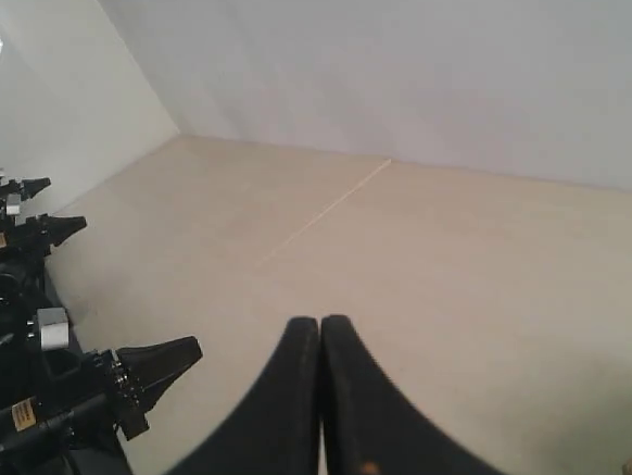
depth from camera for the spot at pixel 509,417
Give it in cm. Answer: approximately 54.3 cm
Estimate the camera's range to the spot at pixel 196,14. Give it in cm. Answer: approximately 130.6 cm
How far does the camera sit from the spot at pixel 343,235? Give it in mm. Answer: approximately 972 mm
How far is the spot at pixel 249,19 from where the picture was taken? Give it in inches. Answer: approximately 45.3 in
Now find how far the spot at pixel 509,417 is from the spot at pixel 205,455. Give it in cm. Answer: approximately 53.6 cm
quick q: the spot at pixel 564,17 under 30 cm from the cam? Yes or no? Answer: no
